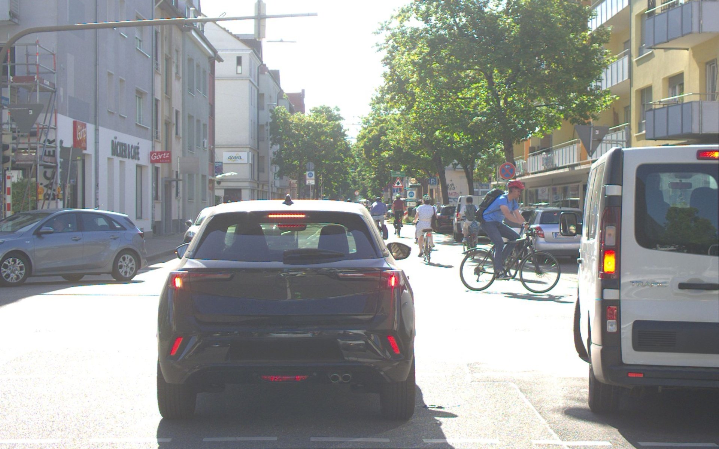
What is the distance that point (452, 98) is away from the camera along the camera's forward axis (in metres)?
47.3

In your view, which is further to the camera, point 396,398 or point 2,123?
point 2,123

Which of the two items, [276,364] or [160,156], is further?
[160,156]

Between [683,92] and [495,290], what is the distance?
23.6 m

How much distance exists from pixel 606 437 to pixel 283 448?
2185mm

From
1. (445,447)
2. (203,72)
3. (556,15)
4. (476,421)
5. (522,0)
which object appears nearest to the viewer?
(445,447)

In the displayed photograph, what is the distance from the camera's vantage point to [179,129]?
57.5 metres

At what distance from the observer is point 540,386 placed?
10.8 meters

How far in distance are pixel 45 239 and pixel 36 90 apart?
1268cm

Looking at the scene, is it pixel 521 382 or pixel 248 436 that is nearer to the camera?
pixel 248 436

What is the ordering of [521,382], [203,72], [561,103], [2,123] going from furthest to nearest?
[203,72] → [561,103] → [2,123] → [521,382]

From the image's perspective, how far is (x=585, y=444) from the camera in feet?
27.3

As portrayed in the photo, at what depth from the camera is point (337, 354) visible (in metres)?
8.18

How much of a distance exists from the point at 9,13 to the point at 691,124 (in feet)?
62.7

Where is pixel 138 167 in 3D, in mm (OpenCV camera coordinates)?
(-7798, -1847, 45799)

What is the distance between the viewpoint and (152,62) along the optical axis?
48.9 m

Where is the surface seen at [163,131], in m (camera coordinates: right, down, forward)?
(-7.73, -3.51, 51.37)

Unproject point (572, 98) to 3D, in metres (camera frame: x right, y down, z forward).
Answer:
(7.39, -4.16, 44.05)

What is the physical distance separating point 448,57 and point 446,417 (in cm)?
3488

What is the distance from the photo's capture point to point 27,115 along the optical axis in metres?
34.9

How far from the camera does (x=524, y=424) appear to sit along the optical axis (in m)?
8.90

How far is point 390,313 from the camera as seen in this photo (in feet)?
27.4

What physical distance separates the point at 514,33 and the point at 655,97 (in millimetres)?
6786
